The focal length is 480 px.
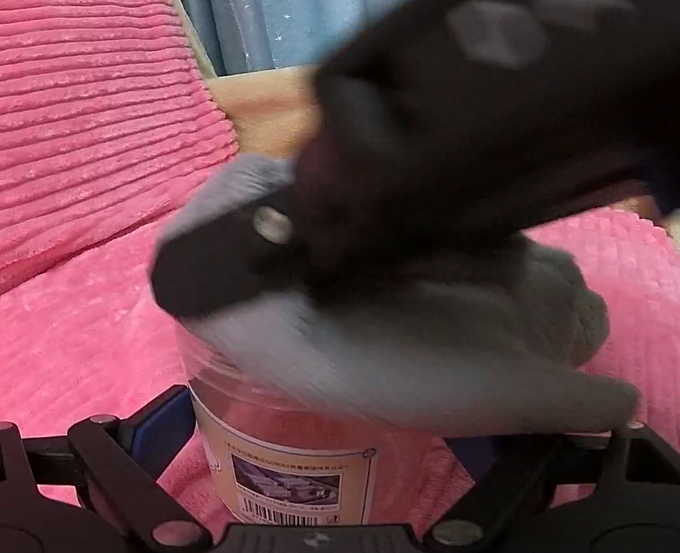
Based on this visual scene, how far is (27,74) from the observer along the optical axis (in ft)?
1.110

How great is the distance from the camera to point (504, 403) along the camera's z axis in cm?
8.2

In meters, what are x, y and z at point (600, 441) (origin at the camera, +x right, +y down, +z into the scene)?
(0.055, 0.034, 0.085)

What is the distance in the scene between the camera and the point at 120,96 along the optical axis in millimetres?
435

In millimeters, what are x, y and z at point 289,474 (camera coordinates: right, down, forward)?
(-12, 50, 113)

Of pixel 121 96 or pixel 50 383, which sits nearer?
pixel 50 383

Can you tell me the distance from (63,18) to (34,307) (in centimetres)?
30.1

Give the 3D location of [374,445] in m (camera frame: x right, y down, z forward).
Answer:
(0.009, 0.041, 0.112)

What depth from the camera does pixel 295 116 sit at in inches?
21.37

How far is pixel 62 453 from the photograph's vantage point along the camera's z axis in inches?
3.31

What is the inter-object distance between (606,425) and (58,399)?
231 millimetres

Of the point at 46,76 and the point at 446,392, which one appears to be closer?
the point at 446,392

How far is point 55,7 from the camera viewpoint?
361mm

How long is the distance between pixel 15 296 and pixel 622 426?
38.9cm

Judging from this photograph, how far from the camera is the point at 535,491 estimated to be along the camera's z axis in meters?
0.074

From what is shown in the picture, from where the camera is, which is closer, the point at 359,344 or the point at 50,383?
the point at 359,344

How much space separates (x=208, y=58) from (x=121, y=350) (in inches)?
19.91

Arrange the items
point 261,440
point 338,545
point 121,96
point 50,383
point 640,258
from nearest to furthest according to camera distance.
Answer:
point 338,545 → point 261,440 → point 50,383 → point 640,258 → point 121,96

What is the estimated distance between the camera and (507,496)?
6.9 cm

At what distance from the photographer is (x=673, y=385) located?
187 millimetres

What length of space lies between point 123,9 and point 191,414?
50.9 cm

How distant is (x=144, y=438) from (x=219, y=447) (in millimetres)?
22

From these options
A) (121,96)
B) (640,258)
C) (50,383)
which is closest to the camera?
(50,383)
